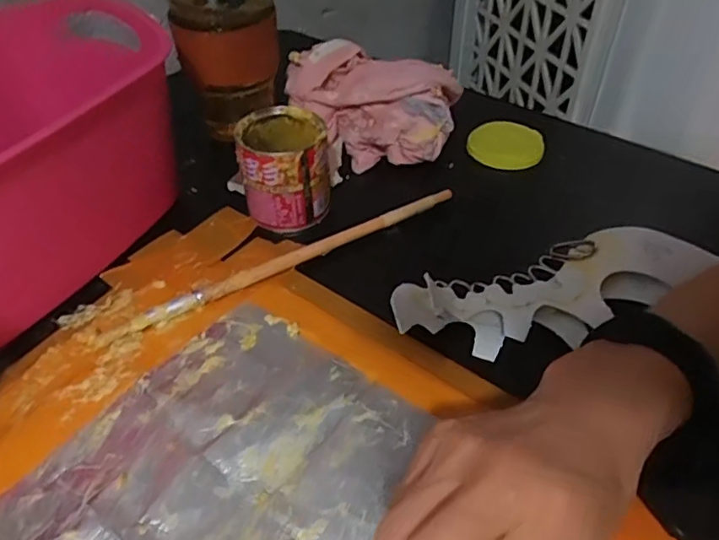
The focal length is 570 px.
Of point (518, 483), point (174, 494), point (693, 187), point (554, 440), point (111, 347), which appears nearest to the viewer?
point (518, 483)

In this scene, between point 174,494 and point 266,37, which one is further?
point 266,37

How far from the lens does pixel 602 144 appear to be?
0.485 meters

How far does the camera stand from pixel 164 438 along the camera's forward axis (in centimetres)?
30.3

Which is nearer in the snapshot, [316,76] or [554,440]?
[554,440]

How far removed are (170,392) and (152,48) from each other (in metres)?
0.243

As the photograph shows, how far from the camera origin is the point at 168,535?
0.268 metres

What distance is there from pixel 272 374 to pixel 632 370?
189mm

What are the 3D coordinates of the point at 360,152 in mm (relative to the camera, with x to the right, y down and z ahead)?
(1, -96, 465)

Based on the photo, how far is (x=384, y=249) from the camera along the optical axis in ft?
1.370

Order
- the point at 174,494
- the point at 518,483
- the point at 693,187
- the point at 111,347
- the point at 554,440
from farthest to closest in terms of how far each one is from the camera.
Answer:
1. the point at 693,187
2. the point at 111,347
3. the point at 174,494
4. the point at 554,440
5. the point at 518,483

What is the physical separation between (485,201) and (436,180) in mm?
44

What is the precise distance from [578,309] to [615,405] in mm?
119

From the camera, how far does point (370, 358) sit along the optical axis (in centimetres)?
34.3

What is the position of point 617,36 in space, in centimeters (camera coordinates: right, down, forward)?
(30.0, -27.1, 66.6)

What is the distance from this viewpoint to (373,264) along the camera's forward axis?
412 mm

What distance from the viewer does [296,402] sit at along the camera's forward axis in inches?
12.47

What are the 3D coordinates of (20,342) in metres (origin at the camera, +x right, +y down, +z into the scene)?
(-0.210, 0.045, 0.355)

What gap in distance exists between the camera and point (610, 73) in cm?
73.8

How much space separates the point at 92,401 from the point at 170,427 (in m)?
0.050

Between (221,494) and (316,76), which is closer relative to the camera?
(221,494)

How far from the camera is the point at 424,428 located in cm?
30.7

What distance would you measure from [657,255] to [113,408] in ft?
1.115
